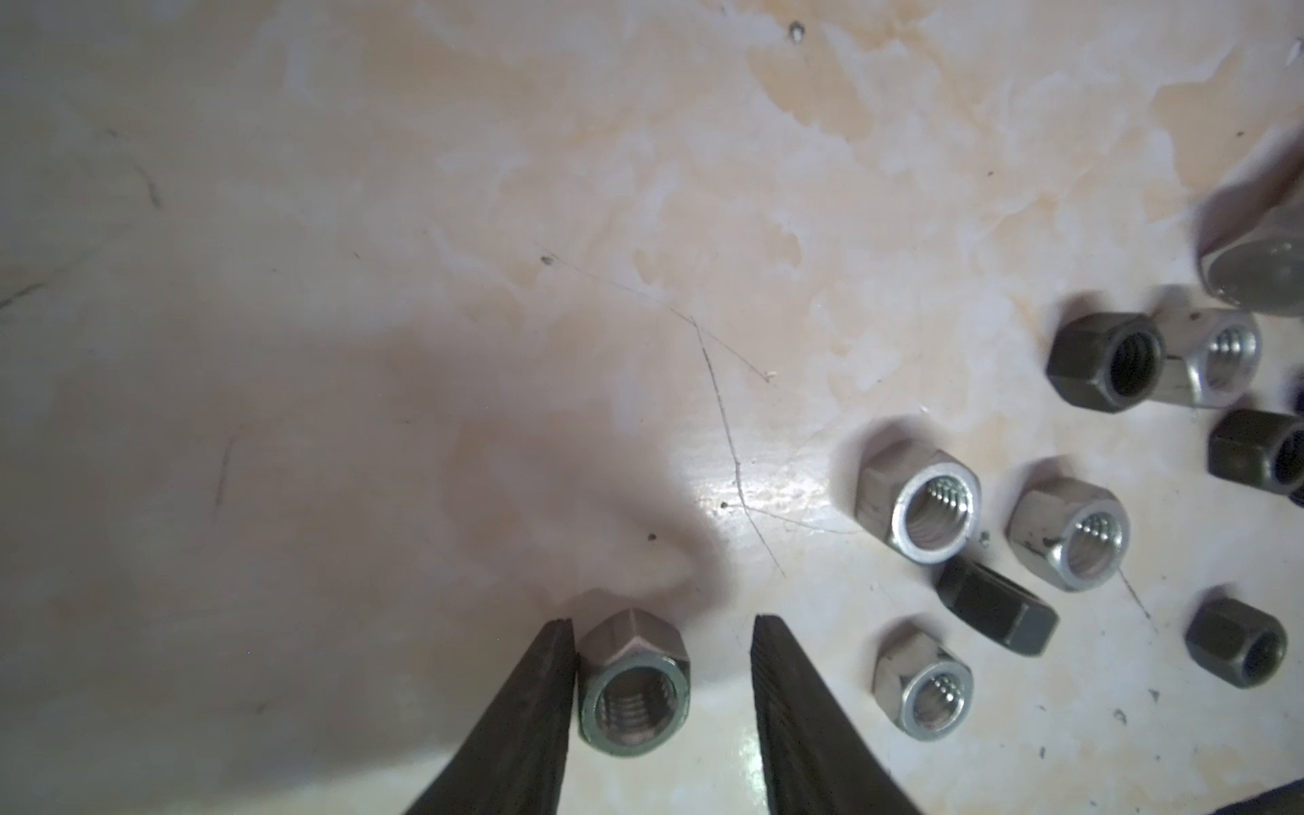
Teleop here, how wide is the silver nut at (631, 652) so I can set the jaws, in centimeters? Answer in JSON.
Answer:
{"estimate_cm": 2.3}
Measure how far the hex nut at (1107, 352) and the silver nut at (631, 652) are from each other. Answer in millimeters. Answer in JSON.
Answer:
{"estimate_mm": 126}
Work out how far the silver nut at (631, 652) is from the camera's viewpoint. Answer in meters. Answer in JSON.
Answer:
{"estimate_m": 0.093}
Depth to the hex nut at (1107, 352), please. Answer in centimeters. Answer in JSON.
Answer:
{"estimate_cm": 10.7}
